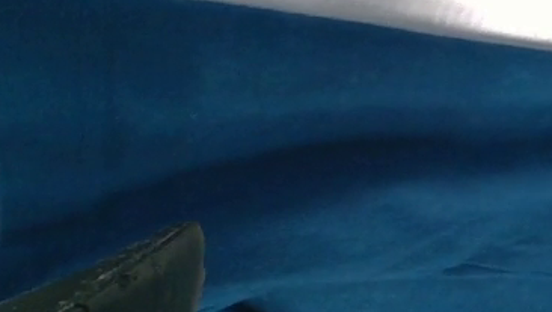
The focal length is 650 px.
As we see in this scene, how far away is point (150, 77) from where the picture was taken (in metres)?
0.171

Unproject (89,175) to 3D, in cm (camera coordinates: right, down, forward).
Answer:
(-4.8, 0.5, 18.4)

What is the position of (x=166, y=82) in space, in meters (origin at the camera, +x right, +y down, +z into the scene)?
(-0.027, -0.019, 0.172)

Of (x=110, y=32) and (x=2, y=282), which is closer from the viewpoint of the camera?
(x=110, y=32)

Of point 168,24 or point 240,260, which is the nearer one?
point 168,24

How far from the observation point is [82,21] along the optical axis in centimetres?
16.3

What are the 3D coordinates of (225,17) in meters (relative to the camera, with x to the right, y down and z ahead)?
(-0.012, -0.034, 0.166)

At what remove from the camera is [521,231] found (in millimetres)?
214

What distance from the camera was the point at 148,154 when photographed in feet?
0.598

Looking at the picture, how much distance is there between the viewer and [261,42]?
169 millimetres

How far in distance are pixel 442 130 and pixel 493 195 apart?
3.3cm

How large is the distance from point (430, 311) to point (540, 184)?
62 mm

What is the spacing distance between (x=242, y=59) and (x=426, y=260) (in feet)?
0.314

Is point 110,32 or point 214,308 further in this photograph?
point 214,308

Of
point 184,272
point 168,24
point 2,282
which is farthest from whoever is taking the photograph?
point 2,282

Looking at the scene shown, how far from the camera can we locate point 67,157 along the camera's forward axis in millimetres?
180

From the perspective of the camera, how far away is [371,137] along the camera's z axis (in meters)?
0.187

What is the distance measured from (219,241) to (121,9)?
72mm

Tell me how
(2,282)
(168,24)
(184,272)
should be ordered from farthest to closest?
1. (2,282)
2. (168,24)
3. (184,272)

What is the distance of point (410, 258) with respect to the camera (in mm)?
214

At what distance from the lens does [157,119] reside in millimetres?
177

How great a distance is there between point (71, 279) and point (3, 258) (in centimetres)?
8.8

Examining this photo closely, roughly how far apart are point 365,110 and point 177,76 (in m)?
0.052
